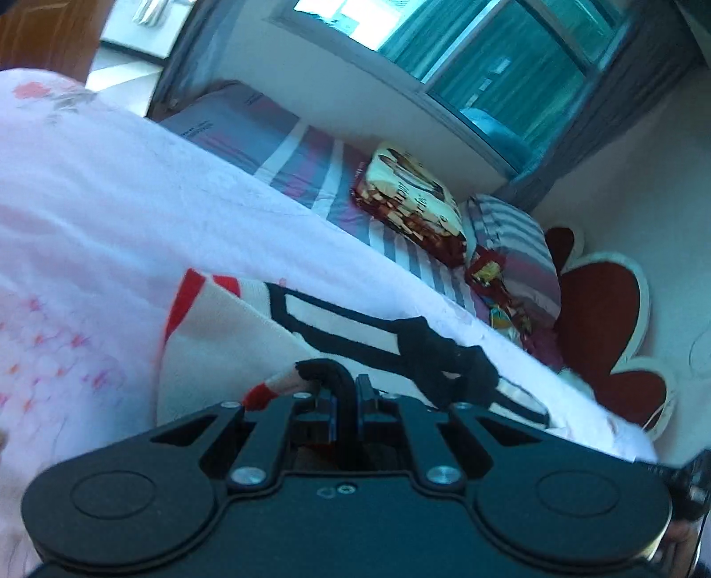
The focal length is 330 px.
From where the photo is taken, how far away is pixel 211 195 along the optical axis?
0.272 m

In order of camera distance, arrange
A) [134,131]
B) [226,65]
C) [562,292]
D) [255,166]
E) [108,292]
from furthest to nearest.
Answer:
[562,292] → [226,65] → [255,166] → [134,131] → [108,292]

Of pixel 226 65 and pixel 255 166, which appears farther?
pixel 226 65

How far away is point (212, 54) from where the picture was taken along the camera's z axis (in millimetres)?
1115

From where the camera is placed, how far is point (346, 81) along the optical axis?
1.342 meters

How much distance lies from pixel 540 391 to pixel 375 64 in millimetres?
1565

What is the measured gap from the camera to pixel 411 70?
1.409m

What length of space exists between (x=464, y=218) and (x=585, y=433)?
4.173 ft

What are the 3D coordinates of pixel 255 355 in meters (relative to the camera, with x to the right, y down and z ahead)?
(-0.055, 0.031, 0.179)

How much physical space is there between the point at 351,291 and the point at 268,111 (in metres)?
1.318

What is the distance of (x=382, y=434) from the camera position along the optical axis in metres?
0.099

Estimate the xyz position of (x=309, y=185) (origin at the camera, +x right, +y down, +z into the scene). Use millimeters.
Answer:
(-138, -379, 1026)

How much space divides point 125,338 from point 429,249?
3.766 ft

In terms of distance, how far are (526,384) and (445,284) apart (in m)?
0.740

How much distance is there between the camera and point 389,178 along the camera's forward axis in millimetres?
1131

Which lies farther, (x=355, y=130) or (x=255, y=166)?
(x=355, y=130)

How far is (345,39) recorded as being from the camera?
1.209m

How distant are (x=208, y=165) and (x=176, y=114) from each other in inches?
33.01

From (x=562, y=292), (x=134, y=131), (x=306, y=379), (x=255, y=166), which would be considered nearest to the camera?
(x=306, y=379)

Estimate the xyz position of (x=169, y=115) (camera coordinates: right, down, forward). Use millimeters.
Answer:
(-865, -877, 1195)

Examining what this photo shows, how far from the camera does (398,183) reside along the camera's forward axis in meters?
1.135

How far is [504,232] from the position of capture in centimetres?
136.2

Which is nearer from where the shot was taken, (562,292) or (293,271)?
(293,271)
